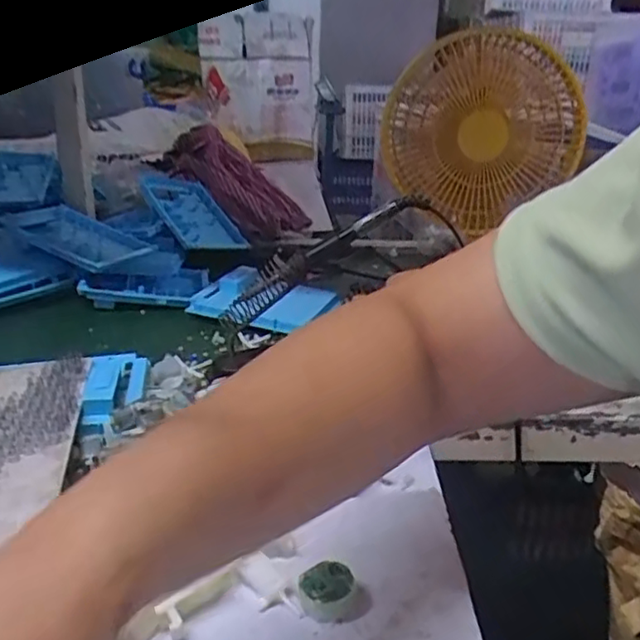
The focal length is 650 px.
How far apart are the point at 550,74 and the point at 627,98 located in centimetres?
128.7

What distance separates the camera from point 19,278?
80.6cm

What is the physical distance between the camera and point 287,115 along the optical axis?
83.39 inches

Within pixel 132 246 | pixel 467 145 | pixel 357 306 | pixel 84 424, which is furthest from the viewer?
pixel 132 246

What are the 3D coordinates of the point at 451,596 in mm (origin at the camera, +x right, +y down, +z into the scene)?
(77, 163, 385)

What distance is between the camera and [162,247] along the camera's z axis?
3.091 ft

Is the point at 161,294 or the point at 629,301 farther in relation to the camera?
the point at 161,294

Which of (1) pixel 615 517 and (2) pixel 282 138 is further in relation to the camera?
(2) pixel 282 138

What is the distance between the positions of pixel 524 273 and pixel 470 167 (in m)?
0.520

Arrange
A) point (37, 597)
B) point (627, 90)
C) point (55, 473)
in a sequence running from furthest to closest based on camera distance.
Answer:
point (627, 90)
point (55, 473)
point (37, 597)

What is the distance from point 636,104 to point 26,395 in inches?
70.98

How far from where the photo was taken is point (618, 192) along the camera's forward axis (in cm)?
25.6

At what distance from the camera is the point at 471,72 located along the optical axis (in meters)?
0.735

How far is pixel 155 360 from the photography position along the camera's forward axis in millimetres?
651

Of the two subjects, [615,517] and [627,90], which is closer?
[615,517]

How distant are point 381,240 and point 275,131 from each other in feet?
3.832

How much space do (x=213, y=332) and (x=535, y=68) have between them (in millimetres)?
452

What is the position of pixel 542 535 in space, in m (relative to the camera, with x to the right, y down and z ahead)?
(0.343, 0.332, 1.007)

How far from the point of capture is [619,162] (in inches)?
10.47

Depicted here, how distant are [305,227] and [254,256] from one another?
15.2 cm

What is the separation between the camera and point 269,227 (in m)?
1.062

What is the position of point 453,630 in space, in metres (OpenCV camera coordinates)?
(0.074, 0.173, 0.364)

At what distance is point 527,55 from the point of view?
0.695 metres
